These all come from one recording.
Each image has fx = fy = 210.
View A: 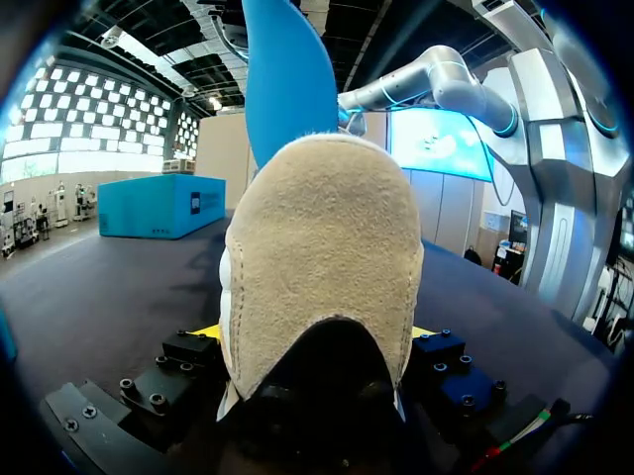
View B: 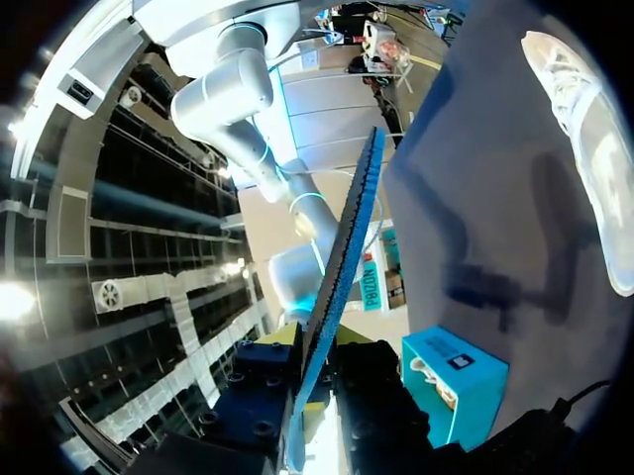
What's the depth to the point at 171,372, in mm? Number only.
3212
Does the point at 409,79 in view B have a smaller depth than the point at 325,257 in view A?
no
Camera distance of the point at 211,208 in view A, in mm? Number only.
576
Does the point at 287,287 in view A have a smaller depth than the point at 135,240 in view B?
yes
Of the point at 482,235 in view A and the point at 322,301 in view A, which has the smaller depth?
point at 322,301 in view A
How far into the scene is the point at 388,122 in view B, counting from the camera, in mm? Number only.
2109
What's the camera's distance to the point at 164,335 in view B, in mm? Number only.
3529
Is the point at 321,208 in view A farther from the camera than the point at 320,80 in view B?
no
